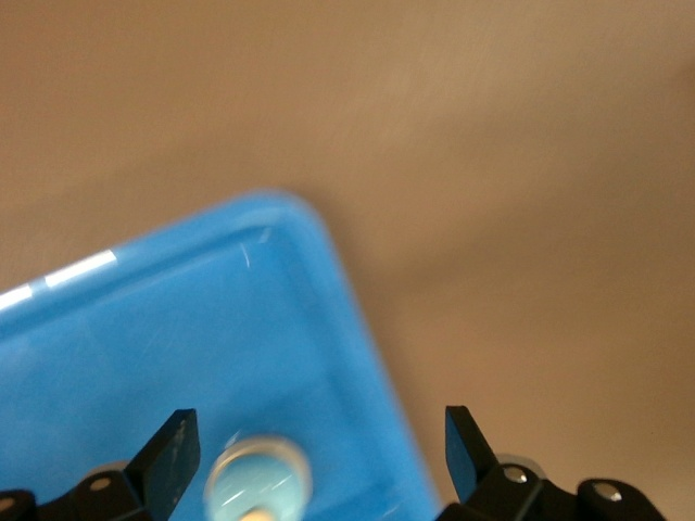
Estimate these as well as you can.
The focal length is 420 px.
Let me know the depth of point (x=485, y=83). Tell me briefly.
The depth is 26.8 centimeters.
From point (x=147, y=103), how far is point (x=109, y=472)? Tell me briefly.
Somewhere around 20.9 centimeters.
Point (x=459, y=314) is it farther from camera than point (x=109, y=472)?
Yes.
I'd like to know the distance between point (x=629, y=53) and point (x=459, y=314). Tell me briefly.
About 20.7 centimeters, straight-line.
